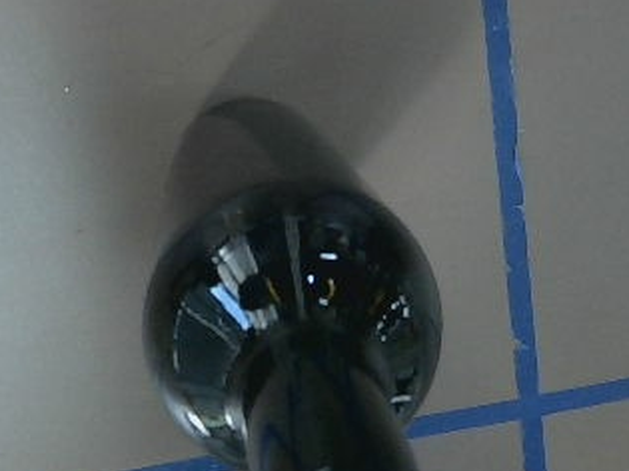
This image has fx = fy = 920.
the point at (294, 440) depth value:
6.2 inches.
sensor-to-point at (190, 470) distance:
15.7 inches.
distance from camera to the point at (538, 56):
14.4 inches.
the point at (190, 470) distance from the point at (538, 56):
8.8 inches.
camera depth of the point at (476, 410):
16.1 inches.
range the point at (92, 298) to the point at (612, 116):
8.7 inches.
